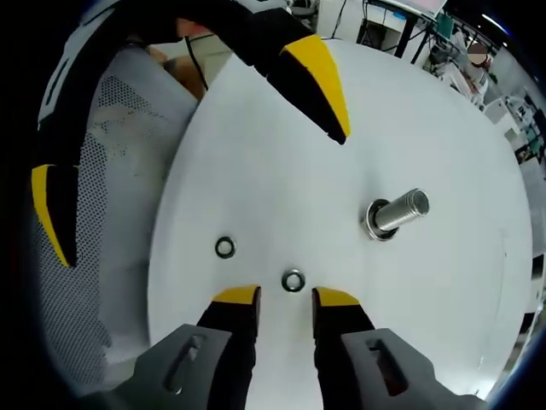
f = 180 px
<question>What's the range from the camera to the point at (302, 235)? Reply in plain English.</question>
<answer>The point at (302, 235) is at a depth of 150 mm.</answer>
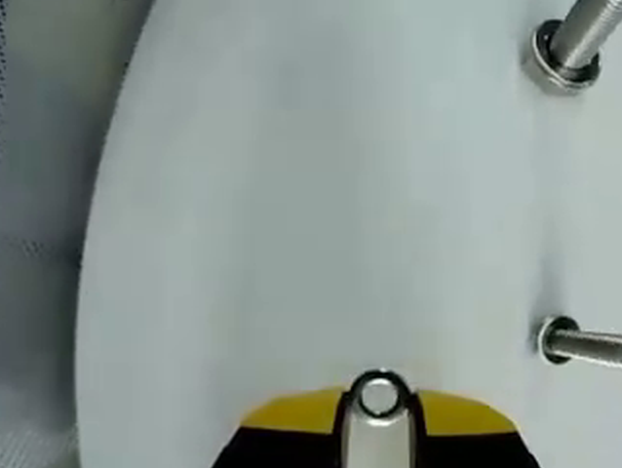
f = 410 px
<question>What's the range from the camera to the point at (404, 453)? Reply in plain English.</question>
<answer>The point at (404, 453) is at a depth of 144 mm.</answer>
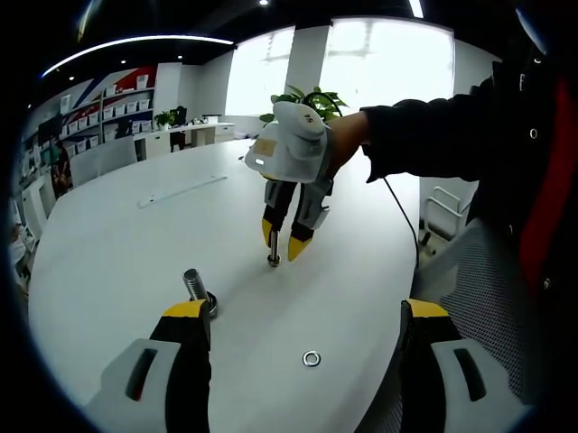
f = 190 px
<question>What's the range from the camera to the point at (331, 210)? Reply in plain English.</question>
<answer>The point at (331, 210) is at a depth of 468 mm.</answer>
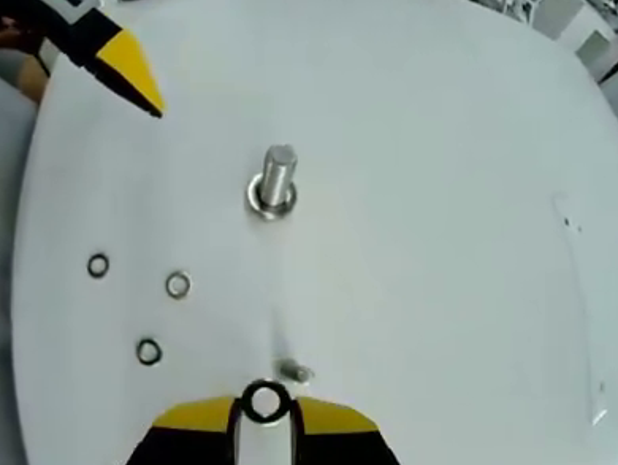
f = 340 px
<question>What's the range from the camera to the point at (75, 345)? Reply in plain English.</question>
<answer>The point at (75, 345) is at a depth of 185 mm.</answer>
